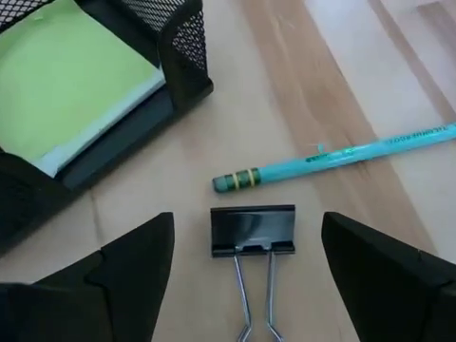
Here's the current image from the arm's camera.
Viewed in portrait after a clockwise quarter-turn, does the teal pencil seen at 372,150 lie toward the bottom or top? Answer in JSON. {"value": "bottom"}
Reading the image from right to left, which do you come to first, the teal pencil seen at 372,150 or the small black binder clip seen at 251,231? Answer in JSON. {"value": "the teal pencil"}
